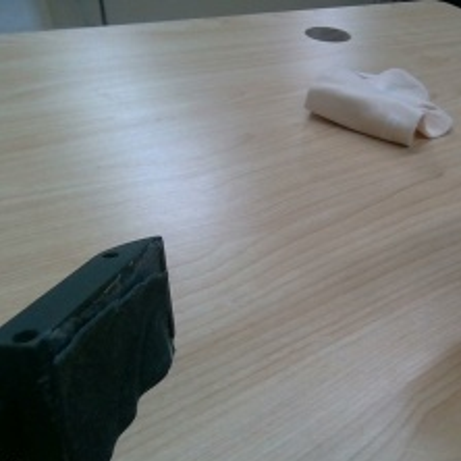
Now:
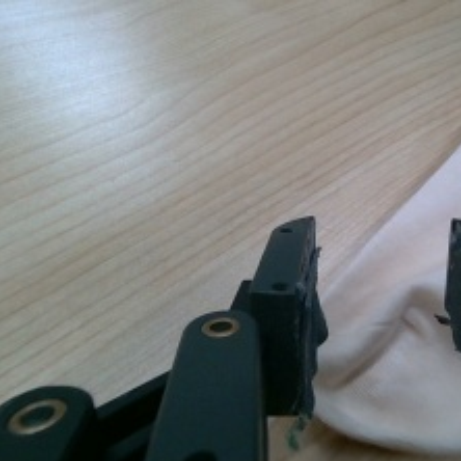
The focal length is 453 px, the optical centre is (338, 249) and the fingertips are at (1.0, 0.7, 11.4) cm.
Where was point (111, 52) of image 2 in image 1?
[199, 209]
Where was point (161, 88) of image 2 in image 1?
[231, 240]
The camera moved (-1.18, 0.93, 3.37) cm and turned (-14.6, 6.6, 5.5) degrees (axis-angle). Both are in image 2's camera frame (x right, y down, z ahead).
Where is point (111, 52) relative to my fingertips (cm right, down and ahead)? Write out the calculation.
Match in image 1: (199, 209)
Lens distortion: small
With the camera's turn undone = (199, 209) rotated by (14.6, -6.6, -5.5) degrees = (120, 101)
Disparity in y = 101 - 52 = 49 px
Pixels from centre = 101 - 249 = -148 px
Depth = (focal length * move down - pixels from centre * move ahead) / disparity = (453 * 0.93 - (-148) * 3.37) / 49 = (421.29 - (-498.76)) / 49 = 920.05 / 49 = 18.8 cm
Right of the camera ≈ -9.6 cm
Down from the camera ≈ -8.3 cm
Offset = (right, down, depth) - fingertips = (-9.6, -8.3, 18.8) - (1.0, 0.7, 11.4) = (-10.6, -9.0, 7.4) cm
If I closed now, would that point be between the fingertips? no
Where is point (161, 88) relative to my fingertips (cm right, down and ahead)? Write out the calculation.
Match in image 1: (231, 240)
Lens distortion: small
With the camera's turn undone = (231, 240) rotated by (14.6, -6.6, -5.5) degrees = (163, 133)
Disparity in y = 133 - 88 = 45 px
Pixels from centre = 133 - 249 = -116 px
Depth = (focal length * move down - pixels from centre * move ahead) / disparity = (453 * 0.93 - (-116) * 3.37) / 45 = (421.29 - (-390.92)) / 45 = 812.21 / 45 = 18.0 cm
Right of the camera = (x - centre x) * depth / focal length = (161 - 338) * 18.0 / 453 = -7.0 cm
Down from the camera = (y - centre y) * depth / focal length = (88 - 249) * 18.0 / 453 = -6.4 cm
Offset = (right, down, depth) - fingertips = (-7.0, -6.4, 18.0) - (1.0, 0.7, 11.4) = (-8.0, -7.1, 6.6) cm
If I closed now, would that point be between the fingertips? no
